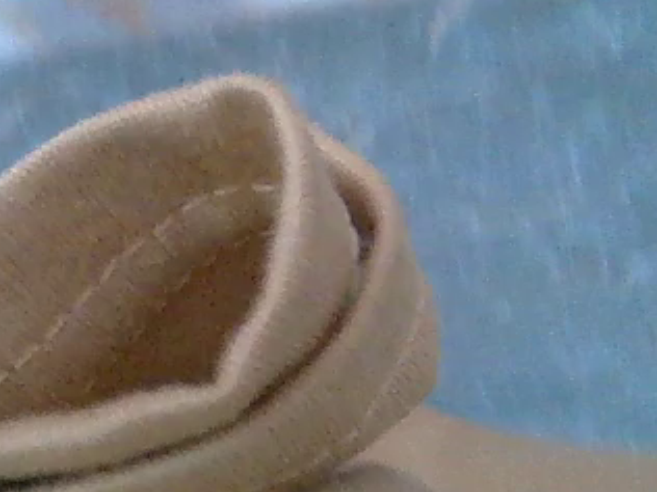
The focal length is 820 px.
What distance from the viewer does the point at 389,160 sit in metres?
0.399

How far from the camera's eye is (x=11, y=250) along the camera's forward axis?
0.205 ft

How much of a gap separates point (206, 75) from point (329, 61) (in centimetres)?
7.1

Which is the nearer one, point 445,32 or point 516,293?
point 516,293

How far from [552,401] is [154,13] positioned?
11.84 inches

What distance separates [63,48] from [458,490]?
1.169 ft

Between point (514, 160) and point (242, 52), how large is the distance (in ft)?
0.536

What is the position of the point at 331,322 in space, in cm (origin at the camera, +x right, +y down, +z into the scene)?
(0.0, 0.6, 6.2)

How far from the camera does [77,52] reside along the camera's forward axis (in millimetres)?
494

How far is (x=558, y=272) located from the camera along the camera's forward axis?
1.165 feet

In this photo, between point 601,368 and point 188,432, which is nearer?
point 188,432

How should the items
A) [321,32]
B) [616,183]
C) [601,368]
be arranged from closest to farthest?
[601,368]
[616,183]
[321,32]

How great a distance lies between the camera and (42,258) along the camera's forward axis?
0.212 feet

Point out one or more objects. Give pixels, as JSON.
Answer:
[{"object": "t-shirt", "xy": [117, 318]}]

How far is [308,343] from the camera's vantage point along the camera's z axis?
0.060 meters

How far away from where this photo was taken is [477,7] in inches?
16.38

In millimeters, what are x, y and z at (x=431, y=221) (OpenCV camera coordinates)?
(45, -11, 382)

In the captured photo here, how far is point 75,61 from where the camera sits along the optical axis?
0.493 meters
